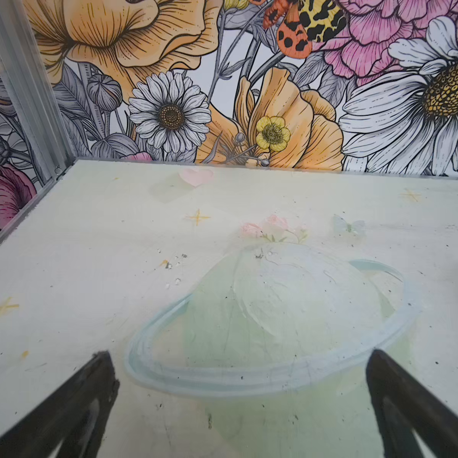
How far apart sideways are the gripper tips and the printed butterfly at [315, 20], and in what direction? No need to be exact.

Right: 10 cm

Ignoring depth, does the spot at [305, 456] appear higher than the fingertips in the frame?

No

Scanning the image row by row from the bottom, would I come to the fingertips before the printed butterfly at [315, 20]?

Yes

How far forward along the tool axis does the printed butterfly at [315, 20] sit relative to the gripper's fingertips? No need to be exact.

36 cm

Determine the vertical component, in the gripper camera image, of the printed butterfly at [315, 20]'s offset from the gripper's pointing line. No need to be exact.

Up: 16 cm

